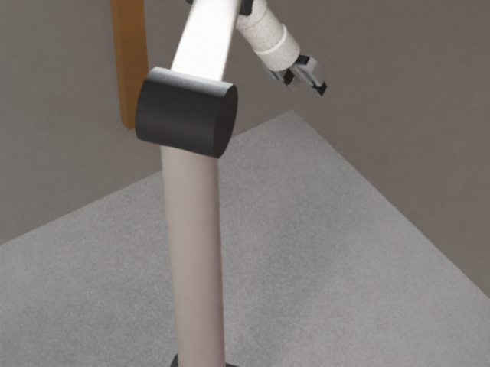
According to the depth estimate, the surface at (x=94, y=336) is 206cm from the camera.
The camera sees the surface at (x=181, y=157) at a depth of 139cm.
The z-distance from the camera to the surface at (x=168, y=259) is 217cm.
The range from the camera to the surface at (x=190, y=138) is 135cm.
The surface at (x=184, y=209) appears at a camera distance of 145cm.
